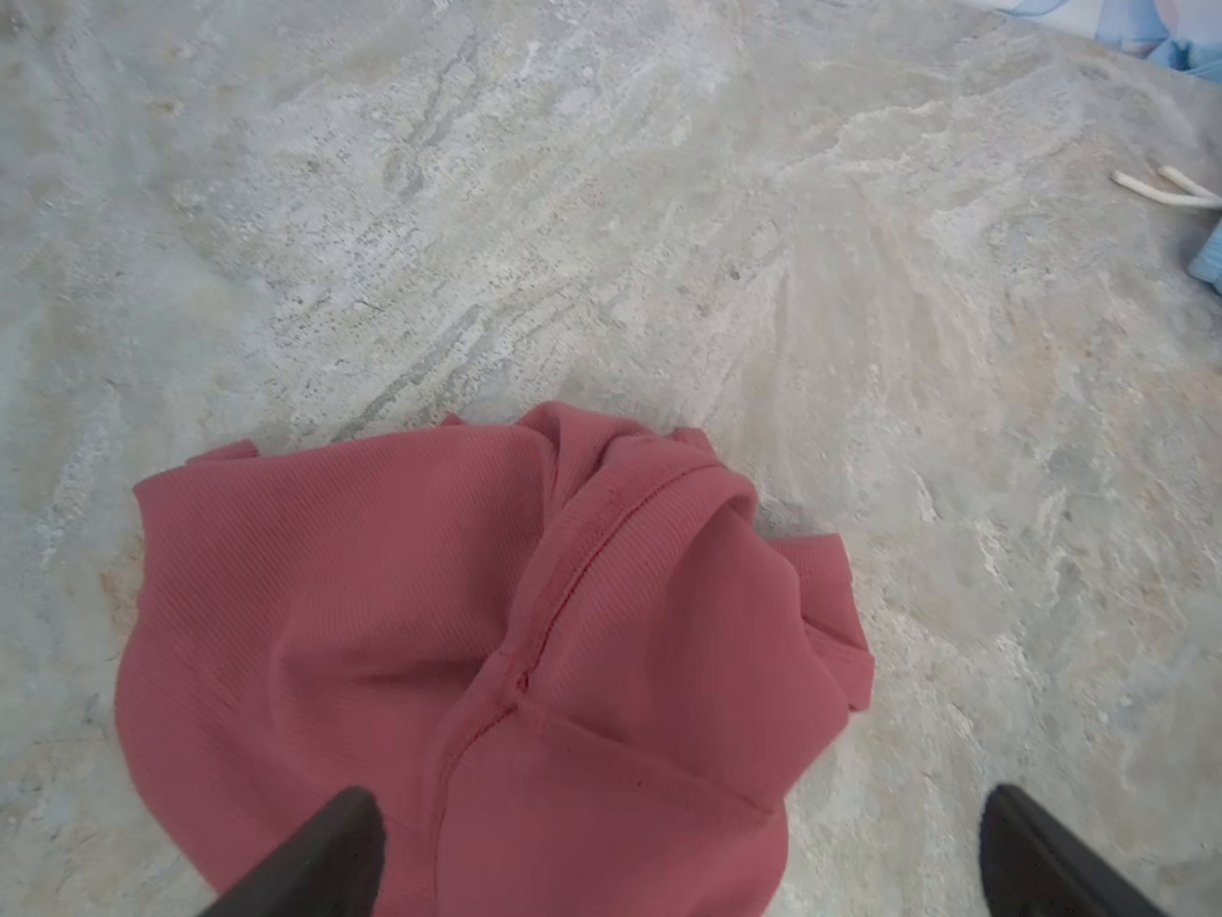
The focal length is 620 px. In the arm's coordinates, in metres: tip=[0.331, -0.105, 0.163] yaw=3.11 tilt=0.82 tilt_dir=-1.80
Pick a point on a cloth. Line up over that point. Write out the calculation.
Cloth: pixel (503, 625)
Where the gripper would land: (621, 773)
Error right in the image ~ -0.033 m
Error up in the image ~ 0.037 m
Image right, in the arm's axes = (cos(yaw), sin(yaw)) = (cos(3.11), sin(3.11)) = (-1.000, 0.032)
Image up, in the arm's axes = (-sin(yaw), cos(yaw)) = (-0.032, -1.000)
Move = error right * image right + error up * image up = -0.033 * (-1.000, 0.032) + 0.037 * (-0.032, -1.000) = (0.032, -0.038) m
Goal = tip + move = (0.331, -0.105) + (0.032, -0.038) = (0.363, -0.143) m
Length of the move = sqrt(0.032**2 + (-0.038)**2) = 0.050 m
Lined up before moving (within 0.02 m)? 0.050 >= 0.02, so no
